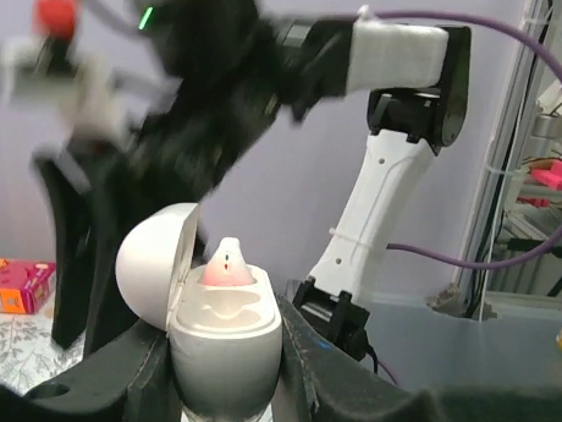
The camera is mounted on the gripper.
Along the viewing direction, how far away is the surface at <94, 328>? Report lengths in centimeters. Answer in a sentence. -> The surface at <94, 328> lies at roughly 24.9 centimeters from the camera.
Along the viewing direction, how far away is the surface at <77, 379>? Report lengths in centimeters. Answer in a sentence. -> The surface at <77, 379> lies at roughly 7.6 centimeters from the camera.
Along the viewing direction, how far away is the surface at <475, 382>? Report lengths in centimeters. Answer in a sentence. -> The surface at <475, 382> lies at roughly 65.0 centimeters from the camera.
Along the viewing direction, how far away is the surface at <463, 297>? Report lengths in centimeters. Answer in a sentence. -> The surface at <463, 297> lies at roughly 82.4 centimeters from the camera.
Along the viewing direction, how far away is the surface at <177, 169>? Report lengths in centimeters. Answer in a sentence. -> The surface at <177, 169> lies at roughly 26.1 centimeters from the camera.
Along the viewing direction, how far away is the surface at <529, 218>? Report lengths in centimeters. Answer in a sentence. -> The surface at <529, 218> lies at roughly 131.2 centimeters from the camera.
